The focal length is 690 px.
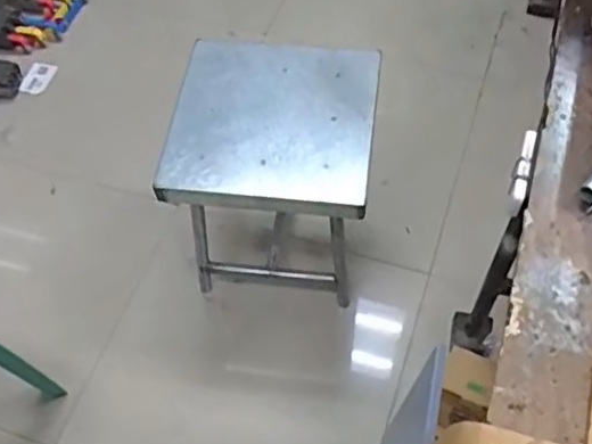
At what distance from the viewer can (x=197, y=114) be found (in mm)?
1241

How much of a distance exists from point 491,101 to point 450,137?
0.330 metres

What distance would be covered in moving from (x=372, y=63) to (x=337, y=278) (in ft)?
1.428

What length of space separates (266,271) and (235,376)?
0.239m

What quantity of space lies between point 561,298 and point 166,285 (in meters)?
1.061

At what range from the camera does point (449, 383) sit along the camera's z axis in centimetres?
131.9

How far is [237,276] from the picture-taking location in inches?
58.49

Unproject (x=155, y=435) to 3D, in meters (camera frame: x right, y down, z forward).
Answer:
(-0.295, 0.447, 1.418)

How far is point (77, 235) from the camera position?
1.753 metres

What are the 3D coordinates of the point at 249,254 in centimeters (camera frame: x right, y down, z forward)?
(-10.8, 7.6, 161.1)

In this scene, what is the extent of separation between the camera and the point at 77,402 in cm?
144.1

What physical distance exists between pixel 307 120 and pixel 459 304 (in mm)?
523

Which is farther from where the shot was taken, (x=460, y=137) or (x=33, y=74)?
(x=33, y=74)

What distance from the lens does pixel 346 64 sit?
1.297m

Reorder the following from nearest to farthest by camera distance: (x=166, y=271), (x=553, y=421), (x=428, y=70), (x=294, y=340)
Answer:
(x=553, y=421)
(x=294, y=340)
(x=166, y=271)
(x=428, y=70)

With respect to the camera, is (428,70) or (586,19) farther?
(428,70)

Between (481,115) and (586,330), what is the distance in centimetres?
124.7

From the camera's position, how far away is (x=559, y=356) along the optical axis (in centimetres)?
69.4

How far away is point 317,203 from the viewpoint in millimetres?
1138

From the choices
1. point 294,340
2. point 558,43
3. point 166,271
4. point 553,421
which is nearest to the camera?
point 553,421

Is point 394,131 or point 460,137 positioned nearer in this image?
point 394,131

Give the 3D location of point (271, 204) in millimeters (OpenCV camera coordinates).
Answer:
(-41, -29, 1144)

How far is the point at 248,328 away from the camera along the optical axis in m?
1.498
